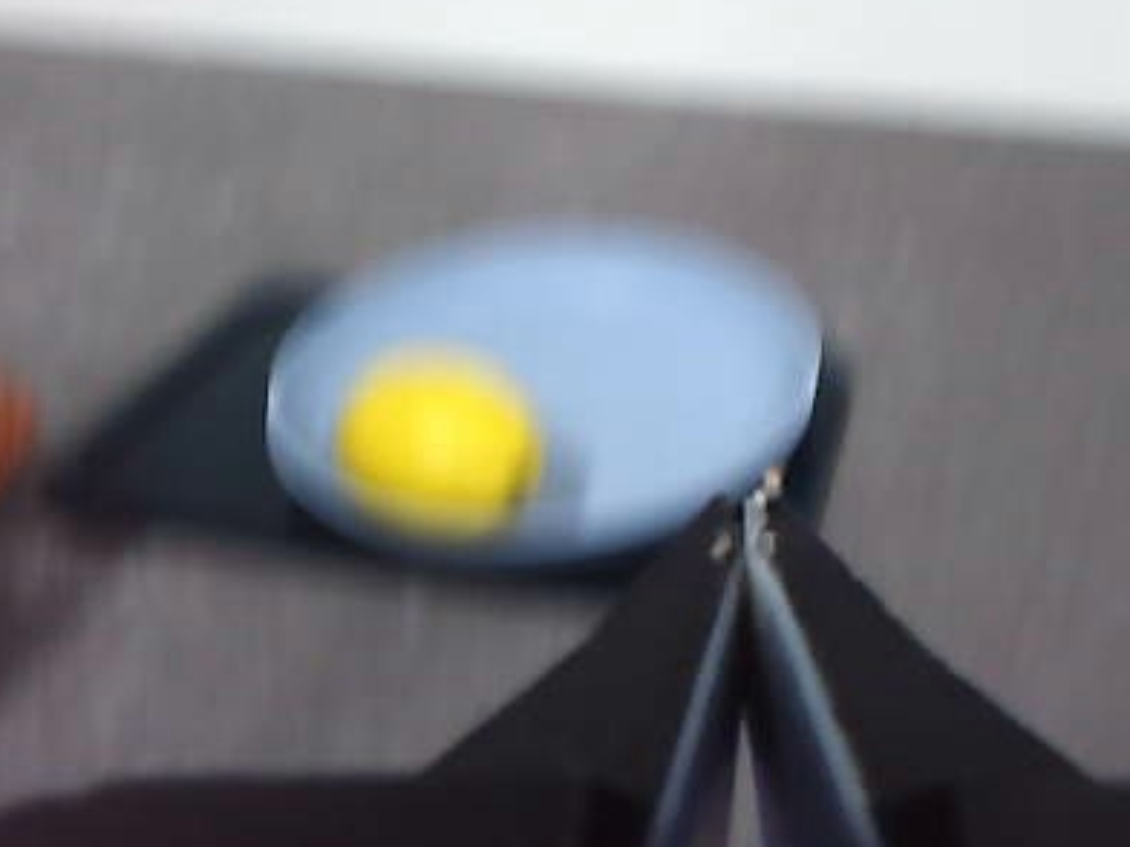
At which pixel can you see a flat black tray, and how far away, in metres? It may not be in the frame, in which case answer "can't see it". (162,439), 0.480 m
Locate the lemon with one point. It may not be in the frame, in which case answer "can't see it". (439,439)
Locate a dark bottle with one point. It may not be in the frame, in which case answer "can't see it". can't see it
